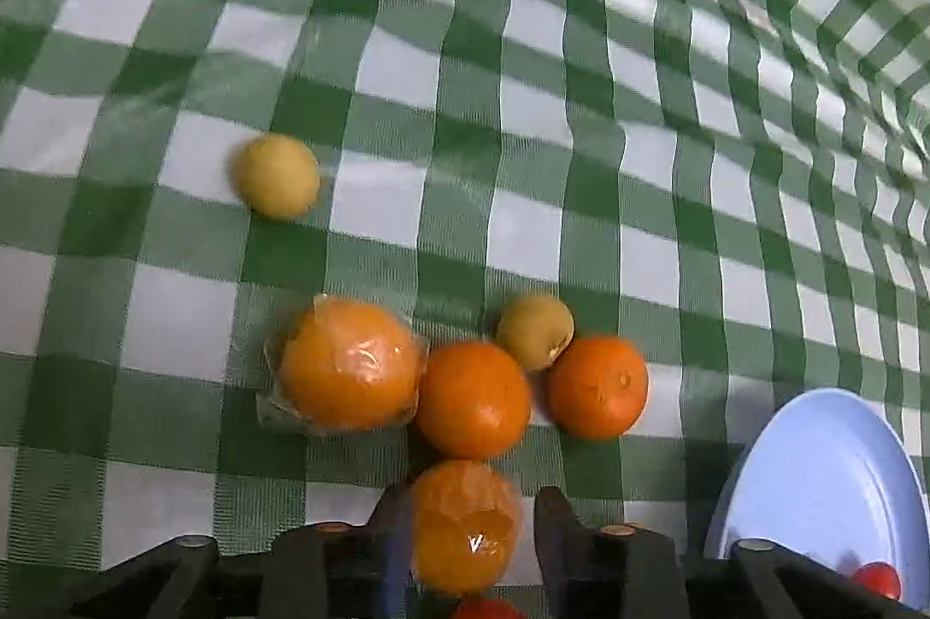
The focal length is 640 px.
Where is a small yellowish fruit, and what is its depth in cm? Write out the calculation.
Location: (535, 330)
Opposite edges: (508, 302), (561, 353)
Apparent span = sqrt((561 - 508)^2 + (353 - 302)^2) = 74 px
Actual span ≈ 2.6 cm
Distance from the camera = focal length * actual span / apparent span = 640 * 2.6 / 74 = 22.5 cm
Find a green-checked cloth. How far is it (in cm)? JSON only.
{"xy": [580, 60], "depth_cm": 28.3}
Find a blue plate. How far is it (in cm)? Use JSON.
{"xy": [837, 461], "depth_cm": 28.7}
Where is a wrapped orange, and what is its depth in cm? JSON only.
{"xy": [465, 527], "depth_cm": 17.2}
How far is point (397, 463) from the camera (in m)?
0.198
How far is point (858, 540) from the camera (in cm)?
28.4
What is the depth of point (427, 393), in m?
0.189
